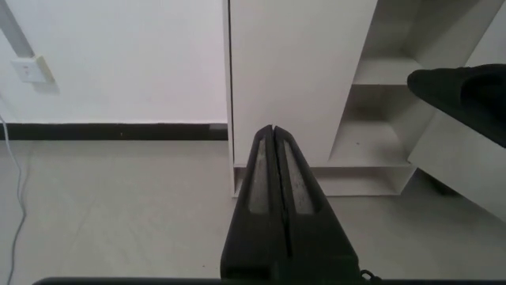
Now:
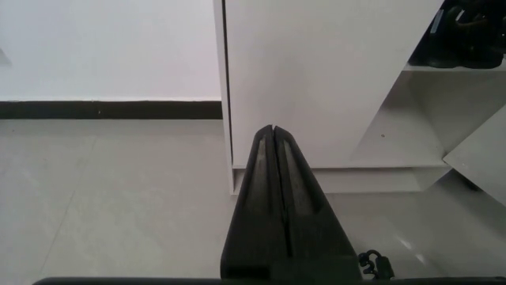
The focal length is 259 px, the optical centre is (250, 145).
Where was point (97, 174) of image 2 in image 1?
[117, 182]
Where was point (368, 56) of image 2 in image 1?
[328, 68]
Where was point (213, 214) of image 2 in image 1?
[217, 213]
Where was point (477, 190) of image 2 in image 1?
[447, 194]
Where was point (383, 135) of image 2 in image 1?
[357, 143]
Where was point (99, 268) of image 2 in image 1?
[116, 257]
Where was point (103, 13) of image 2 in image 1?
[137, 52]
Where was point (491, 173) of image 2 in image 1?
[443, 166]
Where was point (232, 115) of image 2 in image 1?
[234, 116]
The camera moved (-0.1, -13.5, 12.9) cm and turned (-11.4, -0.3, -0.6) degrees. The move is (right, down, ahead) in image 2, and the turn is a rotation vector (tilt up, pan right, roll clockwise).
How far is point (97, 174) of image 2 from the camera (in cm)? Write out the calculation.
Match in image 1: (117, 182)
Lens distortion: small
Corrected for the turn = (117, 182) rotated by (11.4, 0.3, 0.6) degrees = (120, 129)
Parallax in y = 129 - 174 = -45 px
Pixels from centre = 129 - 145 = -16 px
Depth = (focal length * move down - pixels from centre * move ahead) / parallax = (259 * (-13.5) - (-16) * 12.9) / (-45) = (-3496.5 - (-206.4)) / (-45) = -3290.1 / (-45) = 73.1 cm
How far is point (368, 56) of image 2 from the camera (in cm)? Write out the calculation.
Match in image 1: (328, 68)
Lens distortion: small
Corrected for the turn = (328, 68) rotated by (11.4, 0.3, 0.6) degrees = (337, 8)
Parallax in y = 8 - 56 = -48 px
Pixels from centre = 8 - 145 = -137 px
Depth = (focal length * move down - pixels from centre * move ahead) / parallax = (259 * (-13.5) - (-137) * 12.9) / (-48) = (-3496.5 - (-1767.3)) / (-48) = -1729.2 / (-48) = 36.0 cm
